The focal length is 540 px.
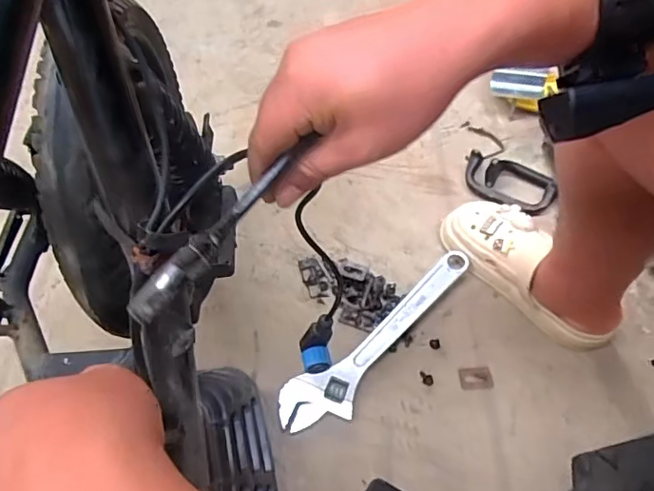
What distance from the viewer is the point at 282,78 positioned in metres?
0.28

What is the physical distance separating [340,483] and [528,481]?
0.750ft

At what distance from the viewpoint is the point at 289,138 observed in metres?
0.29

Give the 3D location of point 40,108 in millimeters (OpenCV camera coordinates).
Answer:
(-243, -116, 442)

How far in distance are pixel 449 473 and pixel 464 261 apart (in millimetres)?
297

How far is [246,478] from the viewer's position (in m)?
0.51

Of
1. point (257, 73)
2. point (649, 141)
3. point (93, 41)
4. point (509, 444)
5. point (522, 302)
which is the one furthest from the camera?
point (257, 73)

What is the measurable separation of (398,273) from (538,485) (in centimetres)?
32.6

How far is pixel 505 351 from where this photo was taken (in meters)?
0.78

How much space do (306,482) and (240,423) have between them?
0.20 metres

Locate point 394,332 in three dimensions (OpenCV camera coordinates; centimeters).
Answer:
(9.3, 12.2, 76.9)

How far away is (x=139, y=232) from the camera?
28.9cm

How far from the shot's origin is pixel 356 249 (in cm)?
86.0

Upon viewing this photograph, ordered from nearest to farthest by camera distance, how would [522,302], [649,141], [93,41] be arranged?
[93,41]
[649,141]
[522,302]

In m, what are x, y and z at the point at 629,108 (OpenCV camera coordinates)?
(0.171, -0.078, 0.322)

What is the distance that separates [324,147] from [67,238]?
0.904 feet

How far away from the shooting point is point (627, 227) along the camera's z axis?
526 millimetres

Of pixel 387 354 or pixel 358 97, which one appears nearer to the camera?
pixel 358 97

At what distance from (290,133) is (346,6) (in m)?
1.08

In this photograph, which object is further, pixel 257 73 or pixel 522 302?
pixel 257 73

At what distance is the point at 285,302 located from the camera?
0.81 metres

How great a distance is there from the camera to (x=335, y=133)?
0.954 ft

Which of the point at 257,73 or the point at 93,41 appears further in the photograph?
the point at 257,73
